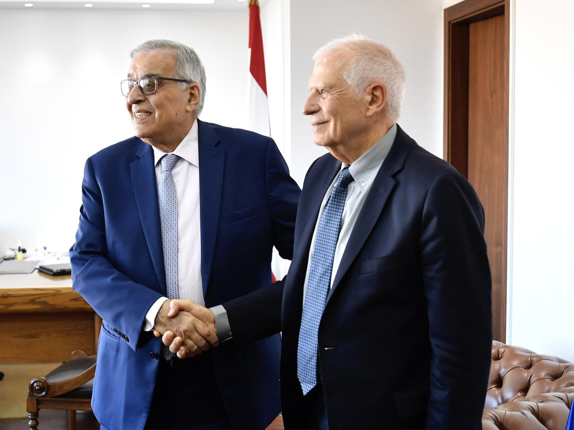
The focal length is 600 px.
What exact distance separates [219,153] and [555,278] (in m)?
2.06

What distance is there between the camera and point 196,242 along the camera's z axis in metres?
1.73

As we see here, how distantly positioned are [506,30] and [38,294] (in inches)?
118

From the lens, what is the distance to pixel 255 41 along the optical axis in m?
4.62

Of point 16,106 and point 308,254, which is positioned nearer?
point 308,254

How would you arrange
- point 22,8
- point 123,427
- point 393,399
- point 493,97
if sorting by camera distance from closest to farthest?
point 393,399
point 123,427
point 493,97
point 22,8

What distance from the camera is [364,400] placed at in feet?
4.39

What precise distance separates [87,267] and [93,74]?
13.9 feet

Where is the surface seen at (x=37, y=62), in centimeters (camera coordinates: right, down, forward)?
(-228, -140, 542)

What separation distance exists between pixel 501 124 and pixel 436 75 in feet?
2.51

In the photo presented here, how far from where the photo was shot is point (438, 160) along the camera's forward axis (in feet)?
4.48

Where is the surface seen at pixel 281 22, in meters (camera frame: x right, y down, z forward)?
(-0.04, -1.42, 4.39)

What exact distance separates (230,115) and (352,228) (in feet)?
14.6

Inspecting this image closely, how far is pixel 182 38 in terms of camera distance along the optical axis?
5534 millimetres

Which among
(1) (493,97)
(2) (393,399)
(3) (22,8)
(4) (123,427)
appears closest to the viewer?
(2) (393,399)

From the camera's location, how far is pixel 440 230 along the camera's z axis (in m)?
1.24

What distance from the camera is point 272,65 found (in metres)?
4.81

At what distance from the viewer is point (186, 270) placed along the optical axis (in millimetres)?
1717

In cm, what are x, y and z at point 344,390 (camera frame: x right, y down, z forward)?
(13, 40, 135)

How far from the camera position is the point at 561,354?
2.99 metres

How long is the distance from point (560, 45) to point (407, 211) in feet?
7.20

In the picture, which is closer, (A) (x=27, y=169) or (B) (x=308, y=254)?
(B) (x=308, y=254)

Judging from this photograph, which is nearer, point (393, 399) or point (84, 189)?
point (393, 399)
